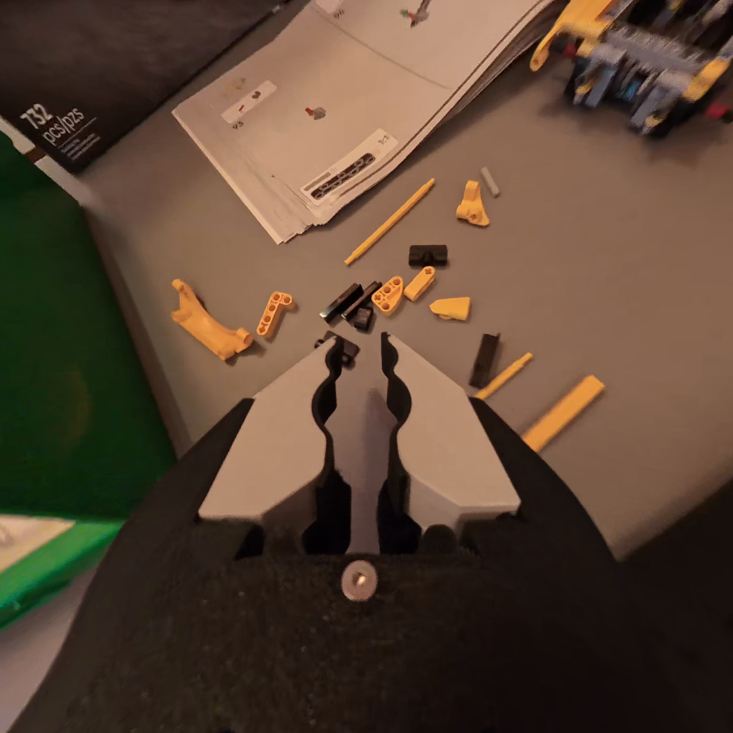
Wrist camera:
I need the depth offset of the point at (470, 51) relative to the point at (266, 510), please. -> It's 155 millimetres farther away.
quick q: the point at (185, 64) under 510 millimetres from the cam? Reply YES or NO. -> YES
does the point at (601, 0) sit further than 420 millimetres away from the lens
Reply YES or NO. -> NO
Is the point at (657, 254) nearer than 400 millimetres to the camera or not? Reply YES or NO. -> YES
